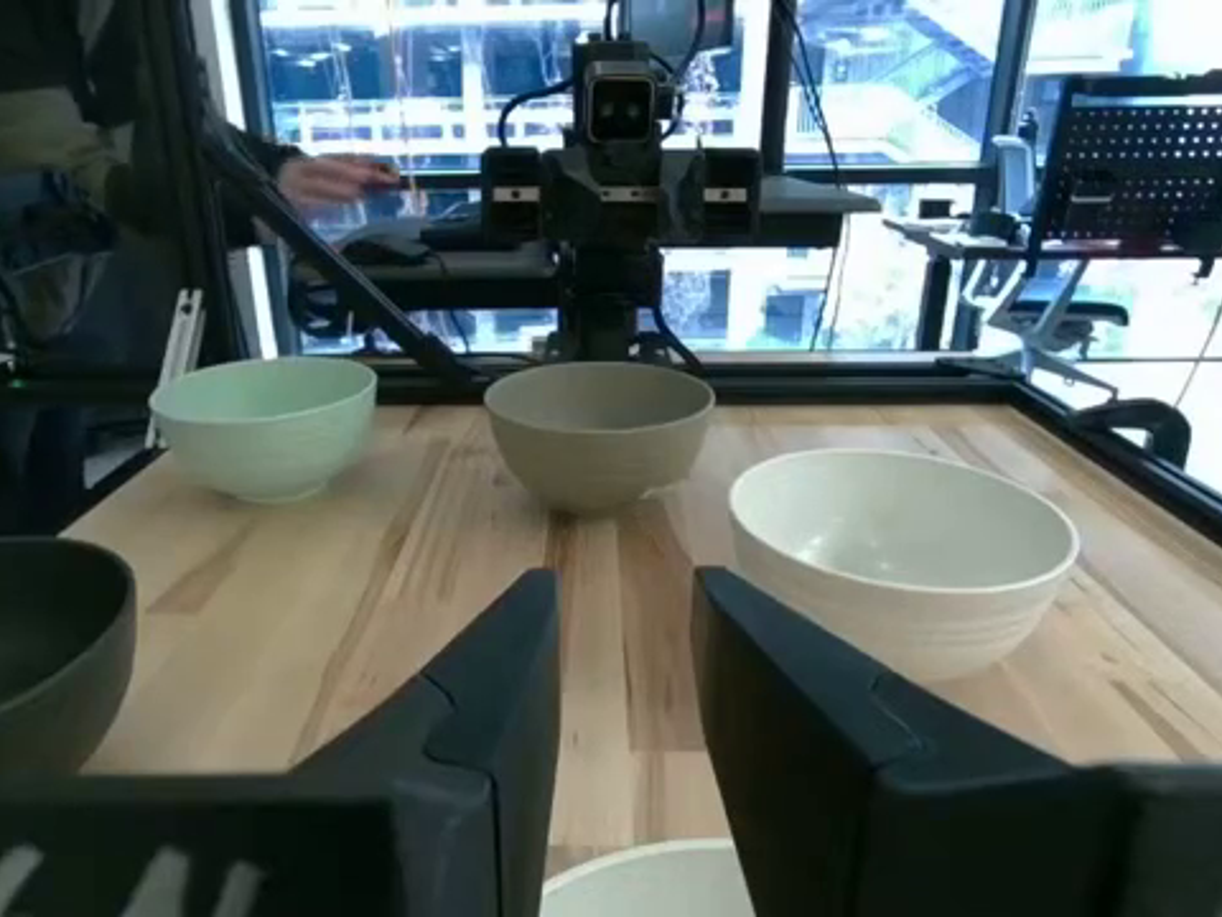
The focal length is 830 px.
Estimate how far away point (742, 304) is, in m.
3.345
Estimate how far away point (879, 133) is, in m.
3.446
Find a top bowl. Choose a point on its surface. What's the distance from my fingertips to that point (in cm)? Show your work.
Where the fingertips would meet: pixel (637, 600), depth ≈ 10.9 cm
Top bowl: pixel (612, 441), depth ≈ 49.5 cm
Forward = object depth - fingertip depth = 49.5 - 10.9 = 38.6 cm
Right of the fingertips ≈ 2.3 cm
Down from the fingertips ≈ -2.9 cm
Total distance = √(forward² + right² + down²) = √(38.6² + 2.3² + (-2.9)²) = 38.8 cm
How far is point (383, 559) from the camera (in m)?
0.512
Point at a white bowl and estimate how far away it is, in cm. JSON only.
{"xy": [663, 880], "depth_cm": 21.7}
